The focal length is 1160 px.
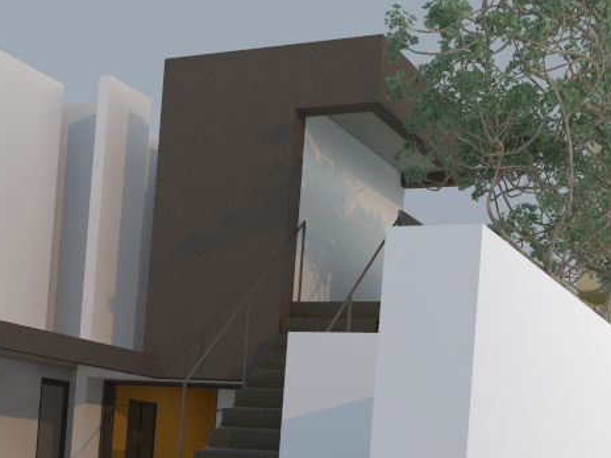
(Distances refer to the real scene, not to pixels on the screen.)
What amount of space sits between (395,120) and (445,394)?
27.1ft

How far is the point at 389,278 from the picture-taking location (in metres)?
5.80

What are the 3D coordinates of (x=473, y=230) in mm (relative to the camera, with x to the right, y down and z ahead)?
(796, 16, 5671)

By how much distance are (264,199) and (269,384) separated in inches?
91.7

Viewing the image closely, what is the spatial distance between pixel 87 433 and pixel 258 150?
405 cm

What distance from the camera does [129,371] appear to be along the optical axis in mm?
12982

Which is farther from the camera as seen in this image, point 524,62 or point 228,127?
point 228,127

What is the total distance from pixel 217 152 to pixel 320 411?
4.45 metres

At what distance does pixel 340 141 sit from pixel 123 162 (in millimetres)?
2803

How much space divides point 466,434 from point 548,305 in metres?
1.65

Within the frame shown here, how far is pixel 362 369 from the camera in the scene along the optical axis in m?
10.1

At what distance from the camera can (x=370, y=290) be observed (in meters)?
15.4

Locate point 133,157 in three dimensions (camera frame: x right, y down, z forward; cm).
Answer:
(-222, -92, 1534)

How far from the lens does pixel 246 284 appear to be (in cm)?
1315

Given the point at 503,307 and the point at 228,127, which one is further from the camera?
the point at 228,127

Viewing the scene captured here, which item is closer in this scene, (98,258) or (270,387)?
(270,387)

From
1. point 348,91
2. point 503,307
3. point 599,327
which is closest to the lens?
point 503,307

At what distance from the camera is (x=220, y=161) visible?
13.6 meters

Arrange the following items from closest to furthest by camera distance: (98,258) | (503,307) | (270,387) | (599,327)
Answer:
(503,307), (599,327), (270,387), (98,258)

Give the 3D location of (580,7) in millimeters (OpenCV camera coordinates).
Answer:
(2175, -1723, 9891)

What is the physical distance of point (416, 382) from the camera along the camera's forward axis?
5.62 m

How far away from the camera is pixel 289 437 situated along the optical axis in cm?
1021

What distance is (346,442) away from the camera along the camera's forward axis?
9.97m
